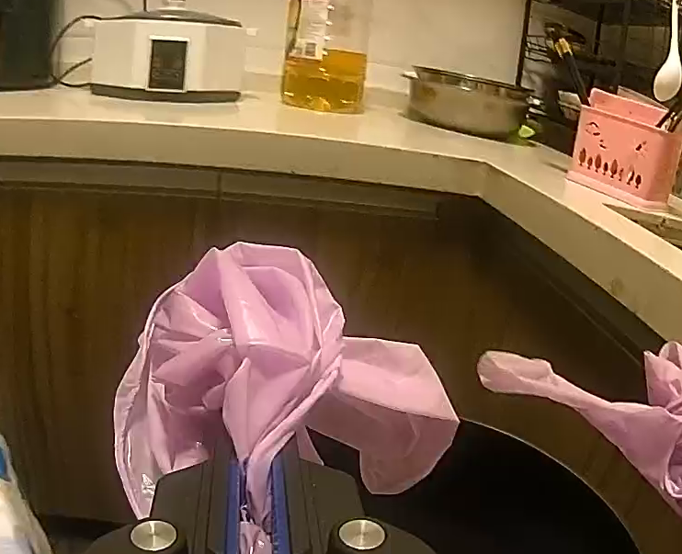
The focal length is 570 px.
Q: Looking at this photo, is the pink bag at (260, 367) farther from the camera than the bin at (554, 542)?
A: No.
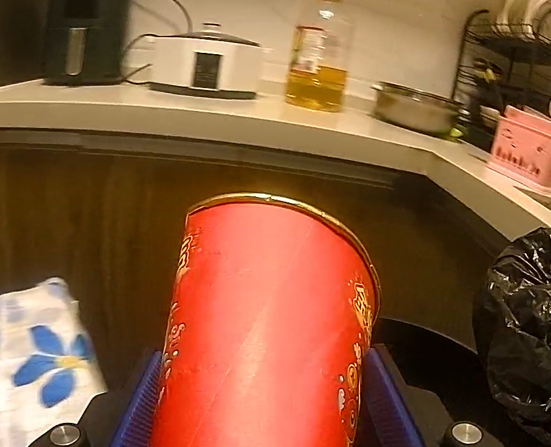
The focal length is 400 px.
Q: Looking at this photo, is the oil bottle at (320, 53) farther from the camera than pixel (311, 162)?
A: Yes.
